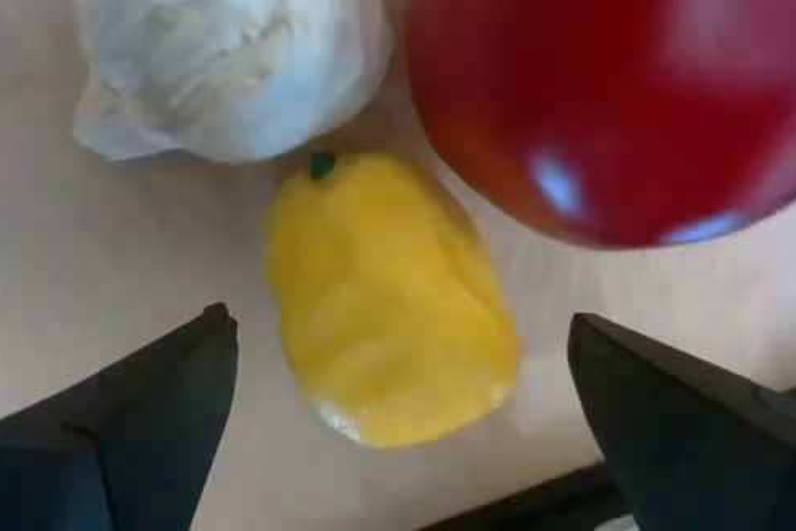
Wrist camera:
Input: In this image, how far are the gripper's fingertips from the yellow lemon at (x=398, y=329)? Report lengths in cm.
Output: 1.8 centimetres.
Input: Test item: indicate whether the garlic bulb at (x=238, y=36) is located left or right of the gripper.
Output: Left.
